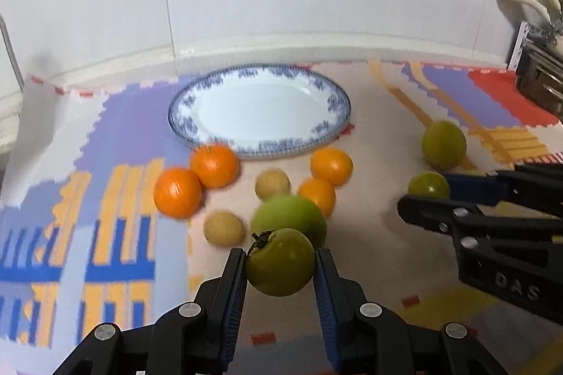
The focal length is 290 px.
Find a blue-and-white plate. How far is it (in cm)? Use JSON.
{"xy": [268, 111], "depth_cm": 33.4}
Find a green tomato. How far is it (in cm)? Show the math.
Location: (281, 257)
Edge pixels: (246, 262), (314, 262)
Size in the image = 314 − 246 = 68 px
Actual size ≈ 2.7 cm
Distance = focal length × actual size ÷ size in the image = 290 × 2.7 ÷ 68 = 11.5 cm
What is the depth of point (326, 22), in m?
0.398
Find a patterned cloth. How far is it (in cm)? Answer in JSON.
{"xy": [86, 253], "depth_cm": 19.2}
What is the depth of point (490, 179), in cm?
14.5
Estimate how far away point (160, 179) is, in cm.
20.6
